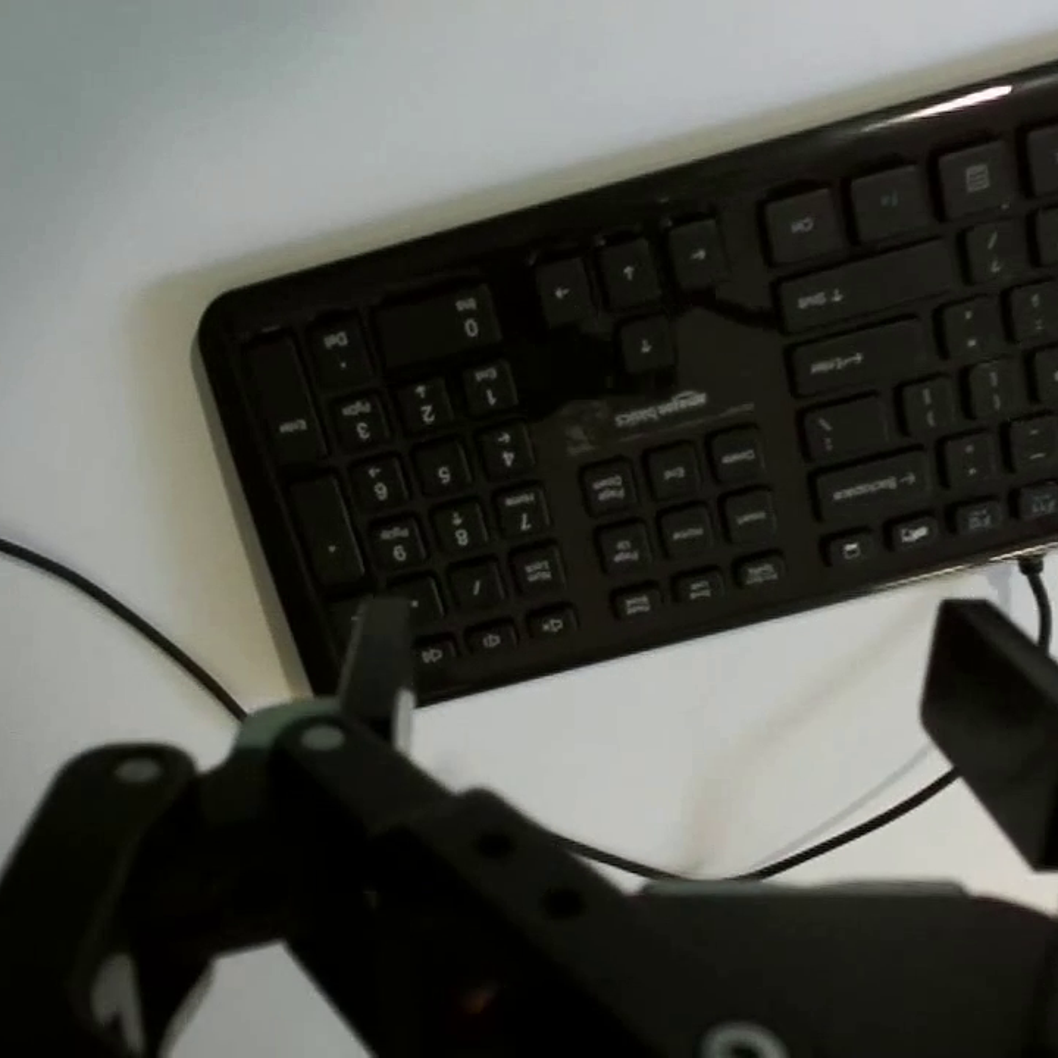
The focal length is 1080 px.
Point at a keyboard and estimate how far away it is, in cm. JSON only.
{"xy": [976, 328], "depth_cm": 30.1}
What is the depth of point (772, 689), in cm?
36.0
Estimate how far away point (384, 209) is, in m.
0.303
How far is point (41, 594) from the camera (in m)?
0.342
